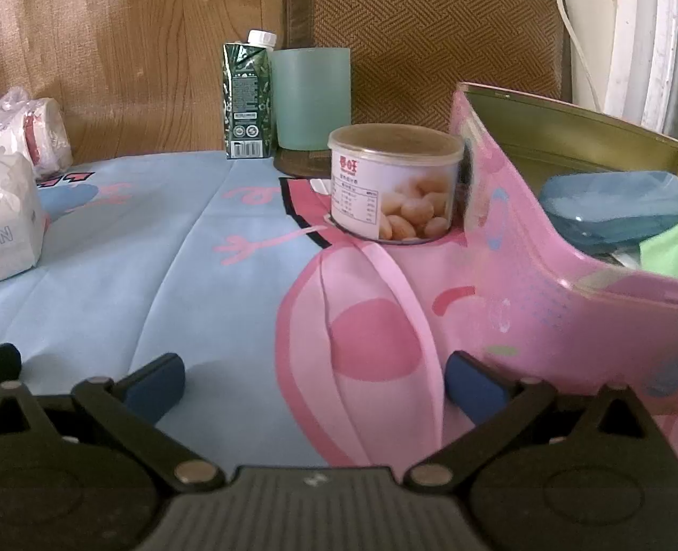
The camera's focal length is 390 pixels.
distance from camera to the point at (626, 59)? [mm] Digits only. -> 382
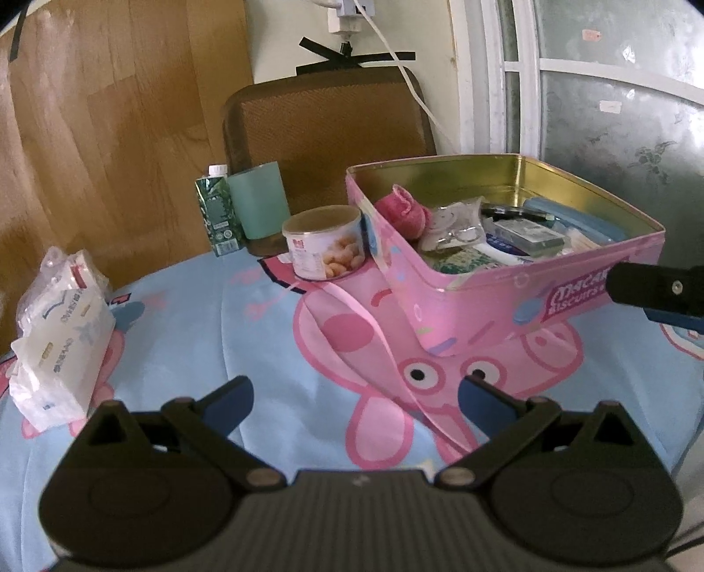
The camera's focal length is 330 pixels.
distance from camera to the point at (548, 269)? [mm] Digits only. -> 199
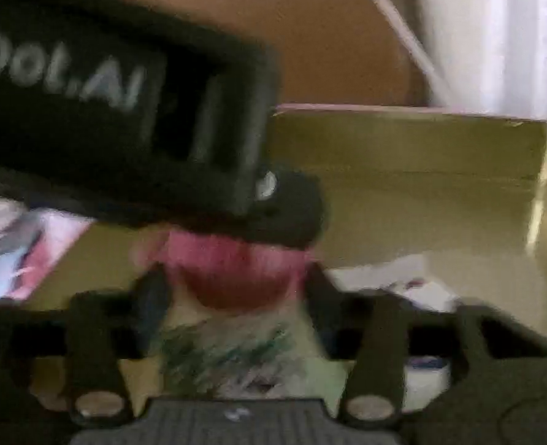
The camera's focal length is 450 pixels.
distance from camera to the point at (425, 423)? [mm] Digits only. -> 56
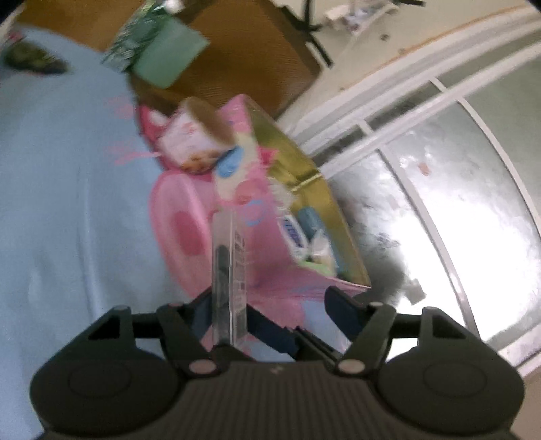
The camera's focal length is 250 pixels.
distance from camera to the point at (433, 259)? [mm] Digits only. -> 492
